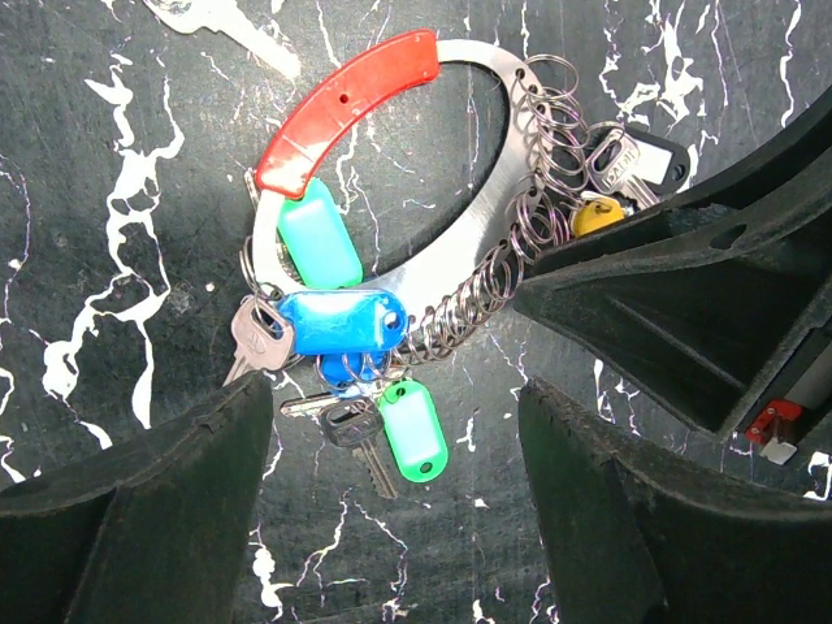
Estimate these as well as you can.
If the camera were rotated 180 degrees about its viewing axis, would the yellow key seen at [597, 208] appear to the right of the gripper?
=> no
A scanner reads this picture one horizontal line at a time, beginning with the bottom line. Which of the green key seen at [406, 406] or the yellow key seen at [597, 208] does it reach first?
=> the green key
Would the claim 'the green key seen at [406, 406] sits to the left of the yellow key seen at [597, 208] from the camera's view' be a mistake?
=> no
